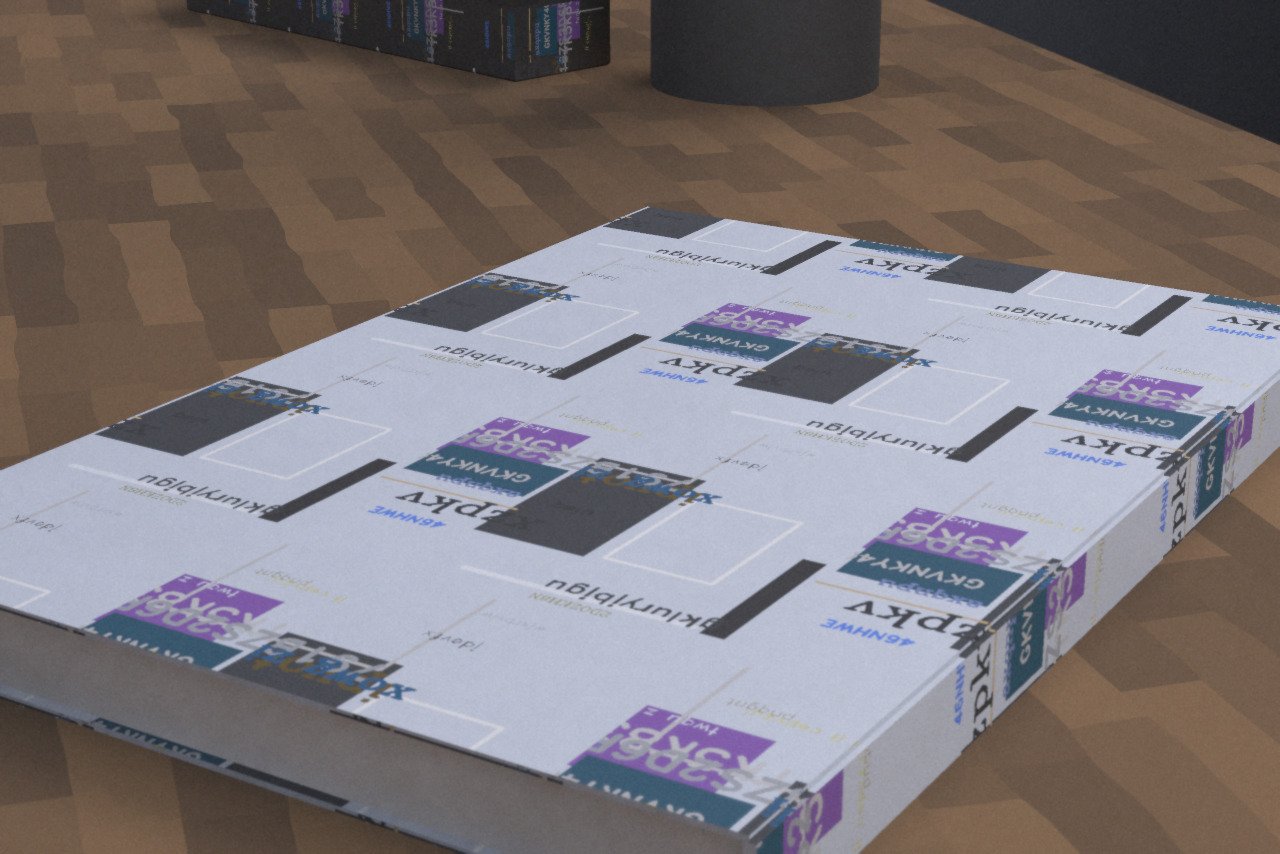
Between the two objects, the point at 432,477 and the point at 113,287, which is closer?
the point at 432,477

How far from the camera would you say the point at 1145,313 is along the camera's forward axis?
46.7 cm

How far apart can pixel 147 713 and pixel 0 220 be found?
0.304m

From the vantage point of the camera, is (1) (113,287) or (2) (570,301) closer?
(2) (570,301)

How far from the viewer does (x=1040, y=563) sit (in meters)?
0.347

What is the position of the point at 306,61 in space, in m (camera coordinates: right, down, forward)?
(-0.116, -0.128, 0.801)

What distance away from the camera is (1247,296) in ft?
1.749

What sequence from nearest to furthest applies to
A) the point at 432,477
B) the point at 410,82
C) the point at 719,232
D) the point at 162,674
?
the point at 162,674, the point at 432,477, the point at 719,232, the point at 410,82

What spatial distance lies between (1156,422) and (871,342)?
0.065 meters

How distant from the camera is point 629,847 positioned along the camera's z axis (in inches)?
11.23

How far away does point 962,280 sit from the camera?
48.9cm

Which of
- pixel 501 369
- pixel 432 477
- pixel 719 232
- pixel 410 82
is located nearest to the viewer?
pixel 432 477

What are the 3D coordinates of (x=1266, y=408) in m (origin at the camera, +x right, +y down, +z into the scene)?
(0.117, -0.003, 0.427)

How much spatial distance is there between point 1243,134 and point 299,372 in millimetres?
365

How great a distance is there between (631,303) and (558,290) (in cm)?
1.8

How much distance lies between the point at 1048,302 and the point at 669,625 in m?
0.176

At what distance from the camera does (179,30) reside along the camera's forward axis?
858 mm

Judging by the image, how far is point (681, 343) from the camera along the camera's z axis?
1.473 ft

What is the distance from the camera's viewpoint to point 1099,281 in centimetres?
48.9

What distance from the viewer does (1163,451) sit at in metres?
0.392

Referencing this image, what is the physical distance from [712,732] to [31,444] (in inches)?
7.74

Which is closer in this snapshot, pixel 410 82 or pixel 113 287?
pixel 113 287

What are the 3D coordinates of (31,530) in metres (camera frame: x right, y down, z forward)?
(-0.096, 0.016, 0.360)
